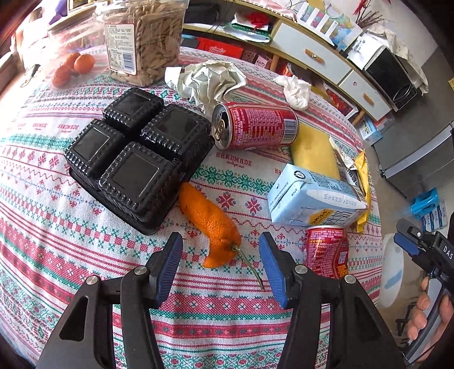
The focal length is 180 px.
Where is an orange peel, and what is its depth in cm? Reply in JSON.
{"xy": [210, 224], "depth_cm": 13.0}
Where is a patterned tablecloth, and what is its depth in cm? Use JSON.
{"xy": [85, 255], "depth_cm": 10.7}
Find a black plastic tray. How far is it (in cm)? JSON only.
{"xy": [133, 159], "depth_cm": 11.6}
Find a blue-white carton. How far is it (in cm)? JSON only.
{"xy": [312, 199], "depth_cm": 13.2}
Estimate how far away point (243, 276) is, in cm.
14.5
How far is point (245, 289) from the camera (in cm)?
14.1
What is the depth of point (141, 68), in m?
0.160
